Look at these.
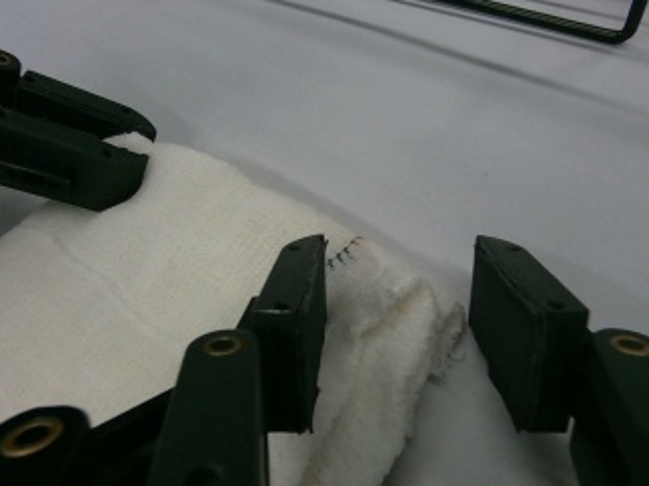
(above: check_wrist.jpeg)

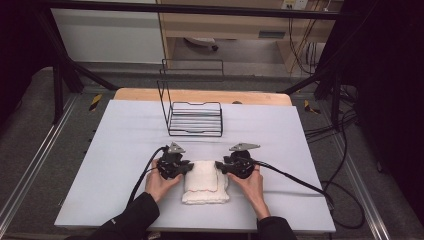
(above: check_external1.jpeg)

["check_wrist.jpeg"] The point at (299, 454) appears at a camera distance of 7.7 cm.
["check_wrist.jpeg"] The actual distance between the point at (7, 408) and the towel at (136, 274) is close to 3.8 cm.
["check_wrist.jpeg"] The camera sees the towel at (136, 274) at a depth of 11.7 cm.
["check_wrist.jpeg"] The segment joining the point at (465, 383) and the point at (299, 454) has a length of 4.5 cm.
